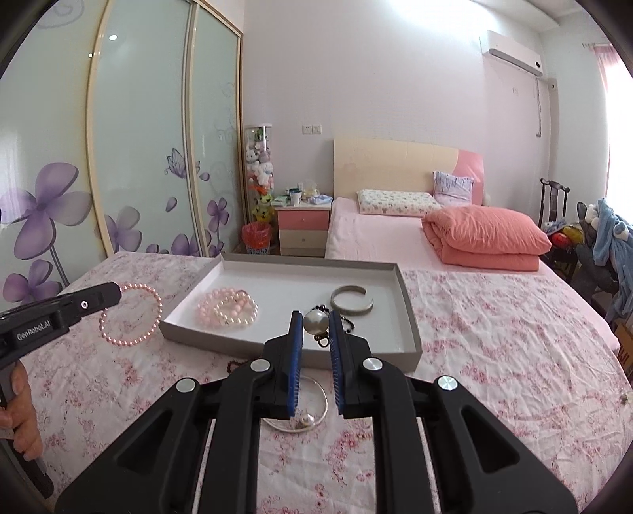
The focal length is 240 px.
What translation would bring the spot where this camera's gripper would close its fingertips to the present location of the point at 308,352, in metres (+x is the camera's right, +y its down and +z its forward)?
(-0.009, 0.061, 0.107)

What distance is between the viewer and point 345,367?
2.91 inches

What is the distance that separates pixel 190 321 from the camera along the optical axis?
314 mm

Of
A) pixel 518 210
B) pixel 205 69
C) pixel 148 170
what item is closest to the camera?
pixel 148 170

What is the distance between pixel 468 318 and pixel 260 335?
304 millimetres

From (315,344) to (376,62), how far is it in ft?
7.936

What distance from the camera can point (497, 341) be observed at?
0.256 metres

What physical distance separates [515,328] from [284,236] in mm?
1961

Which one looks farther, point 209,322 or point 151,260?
point 151,260

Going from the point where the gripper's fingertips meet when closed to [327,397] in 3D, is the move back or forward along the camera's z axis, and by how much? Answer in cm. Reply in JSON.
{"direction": "forward", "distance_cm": 8.8}

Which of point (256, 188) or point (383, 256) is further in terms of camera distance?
point (256, 188)

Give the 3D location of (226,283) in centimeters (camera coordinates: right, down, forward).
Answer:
(-15.9, 4.8, 41.0)

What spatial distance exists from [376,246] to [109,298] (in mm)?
1258

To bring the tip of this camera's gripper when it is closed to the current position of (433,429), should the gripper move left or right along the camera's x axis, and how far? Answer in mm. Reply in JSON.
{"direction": "right", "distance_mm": 33}

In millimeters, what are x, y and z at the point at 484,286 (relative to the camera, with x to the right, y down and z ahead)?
(324, 57, 387)

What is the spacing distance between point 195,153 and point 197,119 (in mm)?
254

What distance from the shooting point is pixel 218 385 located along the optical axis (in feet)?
0.227

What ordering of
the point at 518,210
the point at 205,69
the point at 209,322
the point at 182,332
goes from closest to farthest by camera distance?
the point at 182,332 < the point at 209,322 < the point at 205,69 < the point at 518,210

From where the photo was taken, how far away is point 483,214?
107.1 centimetres

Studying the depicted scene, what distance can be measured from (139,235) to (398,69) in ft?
7.996

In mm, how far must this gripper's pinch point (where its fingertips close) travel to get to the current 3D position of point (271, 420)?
140

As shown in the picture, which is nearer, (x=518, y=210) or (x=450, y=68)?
(x=450, y=68)

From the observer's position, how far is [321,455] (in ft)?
0.516

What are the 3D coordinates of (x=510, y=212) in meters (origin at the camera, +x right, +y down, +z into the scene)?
(1.115, -0.251, 1.055)

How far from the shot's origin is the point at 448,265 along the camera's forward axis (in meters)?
1.095

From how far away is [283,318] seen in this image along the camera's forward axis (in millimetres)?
329

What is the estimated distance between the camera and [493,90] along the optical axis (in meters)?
1.553
